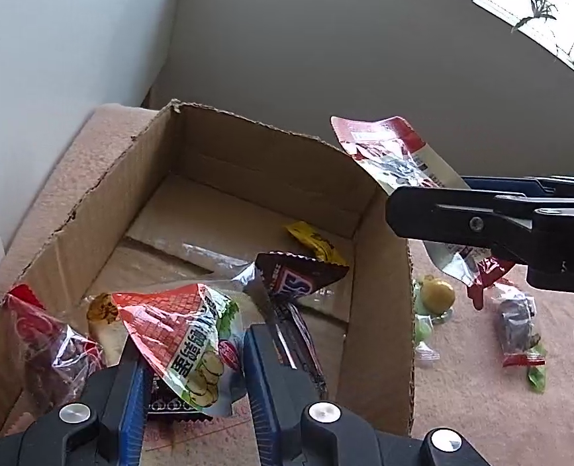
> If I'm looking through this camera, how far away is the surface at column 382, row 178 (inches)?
6.5 inches.
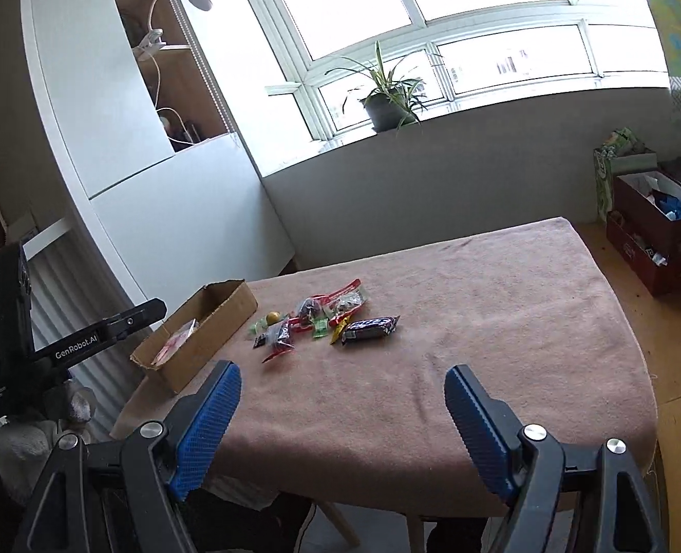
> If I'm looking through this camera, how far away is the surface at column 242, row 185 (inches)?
39.5 inches.
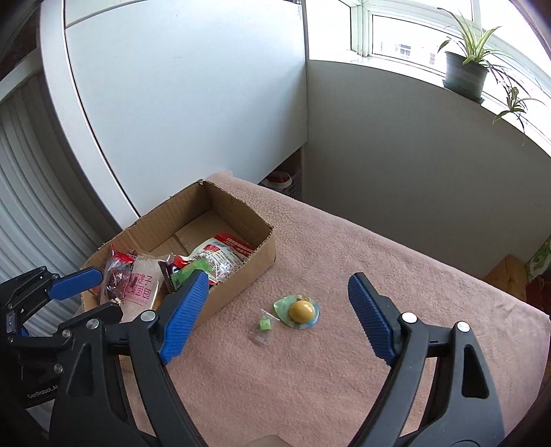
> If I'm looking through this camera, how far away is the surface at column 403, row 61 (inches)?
32.8 inches.
